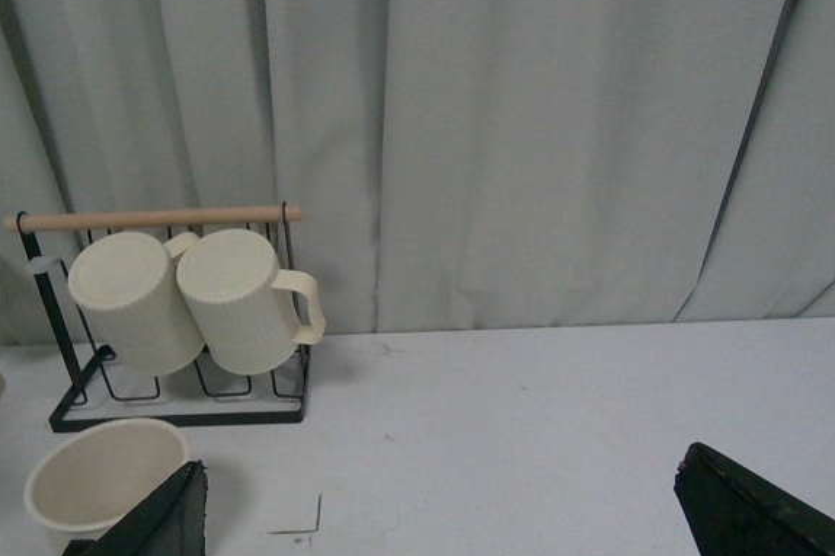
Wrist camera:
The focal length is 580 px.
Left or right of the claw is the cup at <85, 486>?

left

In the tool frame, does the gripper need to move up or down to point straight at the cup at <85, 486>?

down

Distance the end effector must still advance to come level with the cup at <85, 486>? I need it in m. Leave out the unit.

0.205

